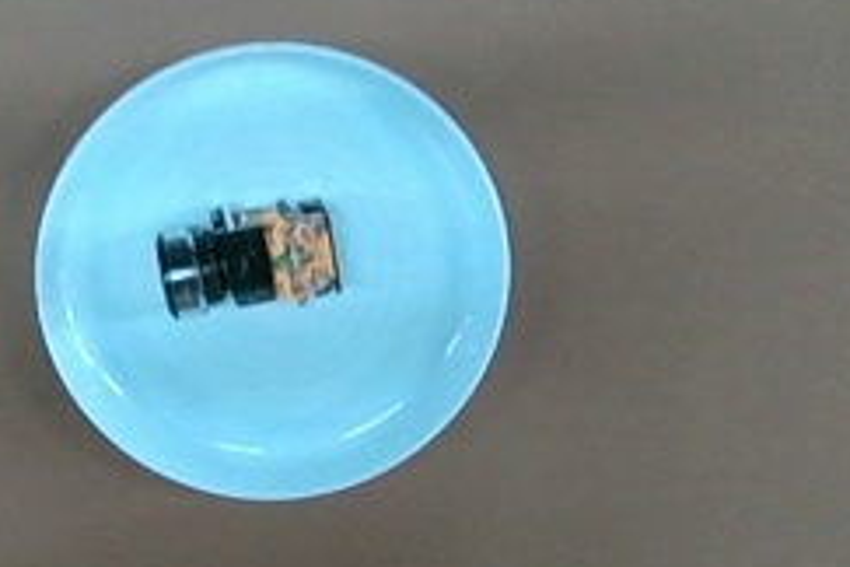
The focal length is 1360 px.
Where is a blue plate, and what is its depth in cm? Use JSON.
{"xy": [246, 400], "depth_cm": 55.9}
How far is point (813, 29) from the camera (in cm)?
51.9
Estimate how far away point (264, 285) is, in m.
0.52
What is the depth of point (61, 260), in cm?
53.0
